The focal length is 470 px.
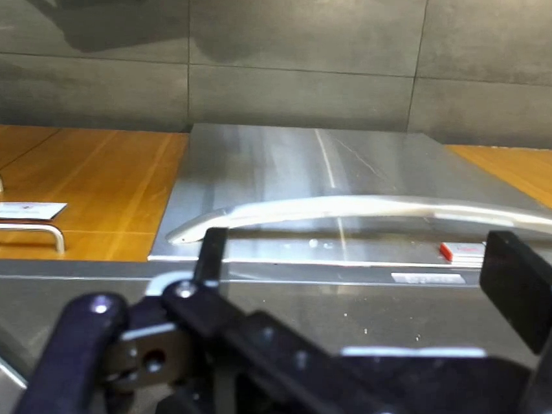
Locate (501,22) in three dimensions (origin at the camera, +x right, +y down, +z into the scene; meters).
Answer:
(0.613, -0.503, 1.289)

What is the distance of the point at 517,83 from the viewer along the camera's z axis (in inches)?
53.39

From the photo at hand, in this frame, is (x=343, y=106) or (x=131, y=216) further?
(x=343, y=106)

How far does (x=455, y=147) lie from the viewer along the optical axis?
132.6 cm

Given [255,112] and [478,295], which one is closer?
[478,295]

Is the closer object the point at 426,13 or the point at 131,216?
the point at 131,216

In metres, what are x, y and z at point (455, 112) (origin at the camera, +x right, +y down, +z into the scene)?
(0.516, -0.271, 1.365)

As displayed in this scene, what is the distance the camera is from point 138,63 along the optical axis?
123.0cm

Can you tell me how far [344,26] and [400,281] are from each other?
93.2 centimetres

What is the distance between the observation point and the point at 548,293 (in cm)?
12.8

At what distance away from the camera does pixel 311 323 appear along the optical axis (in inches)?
19.56

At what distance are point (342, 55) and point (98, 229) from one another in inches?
34.81

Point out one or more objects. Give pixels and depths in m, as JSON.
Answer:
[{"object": "dishwasher", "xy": [271, 158], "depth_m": 0.928}]

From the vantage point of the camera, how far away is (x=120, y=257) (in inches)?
22.07

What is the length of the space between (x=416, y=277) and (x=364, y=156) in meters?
0.523

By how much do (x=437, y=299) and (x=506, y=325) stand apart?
0.088 m

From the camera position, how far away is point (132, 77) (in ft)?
4.075

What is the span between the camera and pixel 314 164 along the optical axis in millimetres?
904
